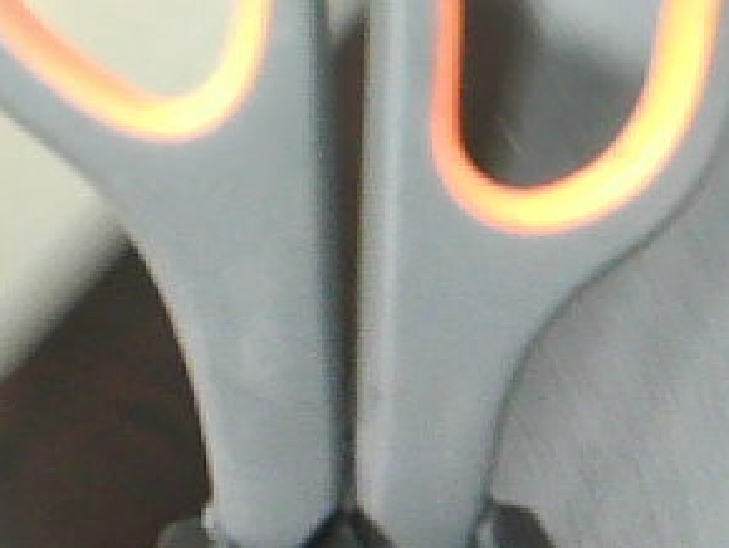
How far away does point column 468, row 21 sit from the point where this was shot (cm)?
Depth: 28.2 centimetres.
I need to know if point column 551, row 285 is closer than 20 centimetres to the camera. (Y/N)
Y
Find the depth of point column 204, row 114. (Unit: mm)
86 millimetres, roughly.
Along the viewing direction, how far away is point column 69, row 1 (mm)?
Looks like 179 millimetres.
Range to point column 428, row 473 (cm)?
9.7 centimetres or so.
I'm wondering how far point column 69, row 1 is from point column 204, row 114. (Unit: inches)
I'd say 4.0 inches.
